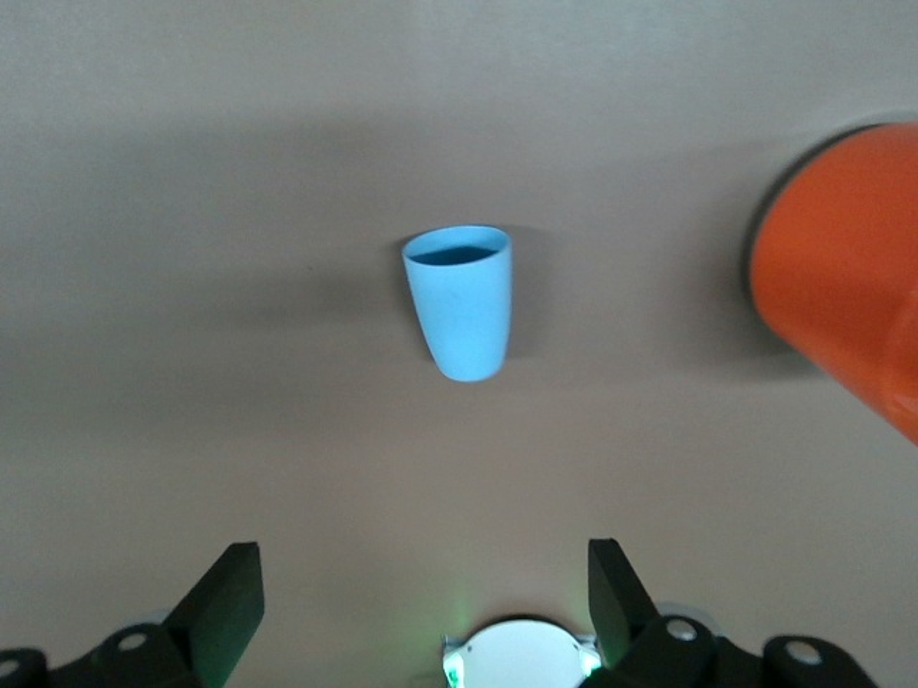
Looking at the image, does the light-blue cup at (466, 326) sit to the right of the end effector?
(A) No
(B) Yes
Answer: B
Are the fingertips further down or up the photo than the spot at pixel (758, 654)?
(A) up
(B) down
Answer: A
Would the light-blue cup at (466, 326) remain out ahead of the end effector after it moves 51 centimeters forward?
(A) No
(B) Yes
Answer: A
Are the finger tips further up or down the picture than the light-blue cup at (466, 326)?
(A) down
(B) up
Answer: A
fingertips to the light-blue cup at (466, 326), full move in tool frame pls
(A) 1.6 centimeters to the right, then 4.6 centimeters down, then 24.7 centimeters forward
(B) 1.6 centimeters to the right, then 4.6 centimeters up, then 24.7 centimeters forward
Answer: B
